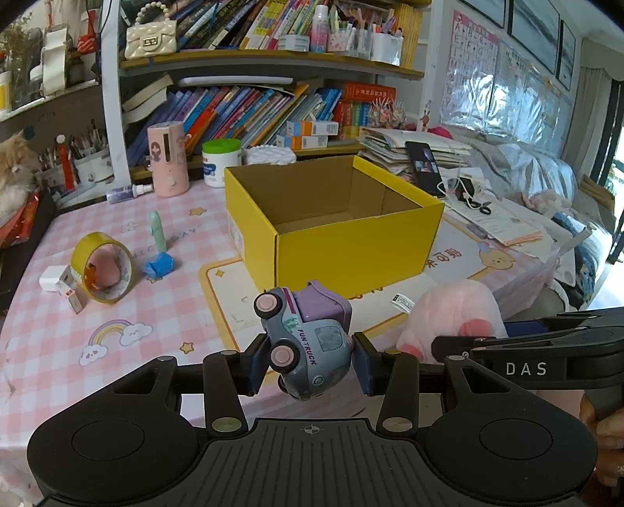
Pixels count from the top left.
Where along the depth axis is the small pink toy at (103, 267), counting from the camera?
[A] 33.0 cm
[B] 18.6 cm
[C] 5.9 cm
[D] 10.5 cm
[A] 33.0 cm
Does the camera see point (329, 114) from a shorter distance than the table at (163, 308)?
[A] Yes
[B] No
[B] No
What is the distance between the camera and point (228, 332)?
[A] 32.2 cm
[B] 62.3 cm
[A] 32.2 cm
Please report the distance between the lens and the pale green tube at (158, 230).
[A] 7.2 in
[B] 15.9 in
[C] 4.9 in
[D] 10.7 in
[B] 15.9 in
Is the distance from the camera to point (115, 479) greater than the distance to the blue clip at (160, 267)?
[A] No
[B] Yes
[A] No
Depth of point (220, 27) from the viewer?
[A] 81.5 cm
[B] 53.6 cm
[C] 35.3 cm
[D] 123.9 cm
[B] 53.6 cm
